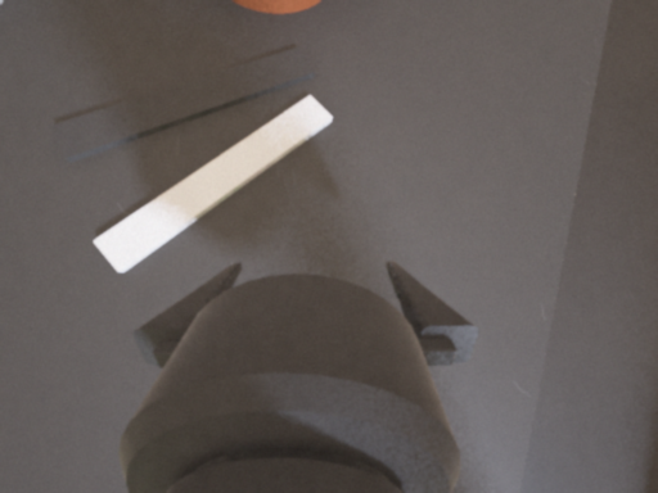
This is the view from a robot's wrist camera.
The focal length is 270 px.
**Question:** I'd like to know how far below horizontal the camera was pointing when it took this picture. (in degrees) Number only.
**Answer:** 75

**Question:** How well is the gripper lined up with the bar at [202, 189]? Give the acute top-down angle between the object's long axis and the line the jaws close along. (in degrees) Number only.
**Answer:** 42

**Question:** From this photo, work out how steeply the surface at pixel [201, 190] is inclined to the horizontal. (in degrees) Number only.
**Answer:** 0

